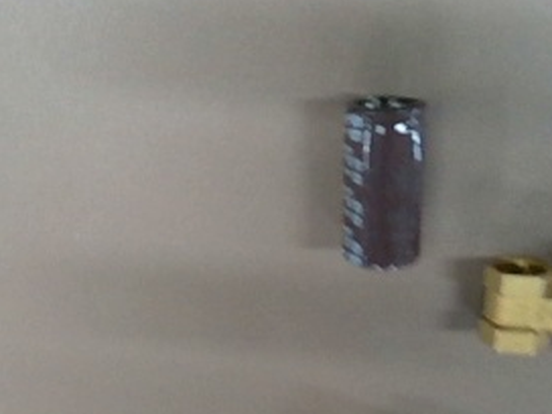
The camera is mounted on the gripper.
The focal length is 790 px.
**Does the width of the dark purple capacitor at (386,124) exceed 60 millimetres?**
no

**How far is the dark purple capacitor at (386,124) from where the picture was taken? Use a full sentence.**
Relative to the camera, the dark purple capacitor at (386,124) sits at a depth of 286 millimetres.

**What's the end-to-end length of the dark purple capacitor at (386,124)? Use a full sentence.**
In real life, the dark purple capacitor at (386,124) is about 65 millimetres long.

